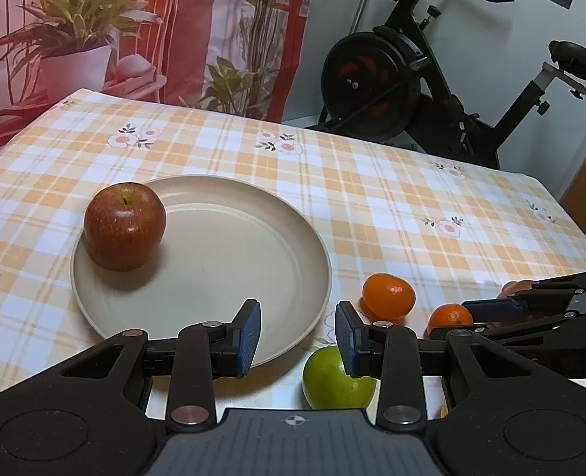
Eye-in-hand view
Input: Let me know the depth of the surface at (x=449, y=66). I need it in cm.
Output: 134.7 cm.
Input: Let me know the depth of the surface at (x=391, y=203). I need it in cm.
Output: 41.8 cm.
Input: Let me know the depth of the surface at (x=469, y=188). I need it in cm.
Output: 49.8 cm.
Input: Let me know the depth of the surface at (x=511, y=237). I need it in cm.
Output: 42.6 cm.
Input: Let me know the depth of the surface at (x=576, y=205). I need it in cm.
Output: 72.9 cm.
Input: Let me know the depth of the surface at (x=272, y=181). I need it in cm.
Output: 39.7 cm.
